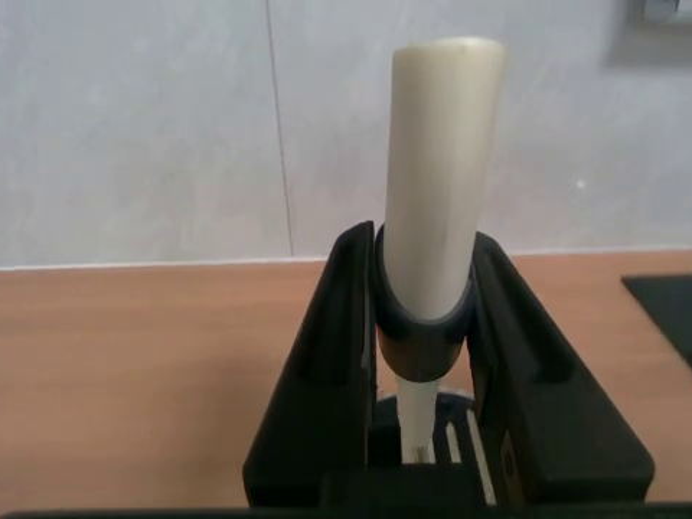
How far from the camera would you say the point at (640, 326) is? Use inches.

approx. 24.2 in

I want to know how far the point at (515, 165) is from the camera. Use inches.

approx. 26.3 in

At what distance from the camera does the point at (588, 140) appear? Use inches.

approx. 25.6 in

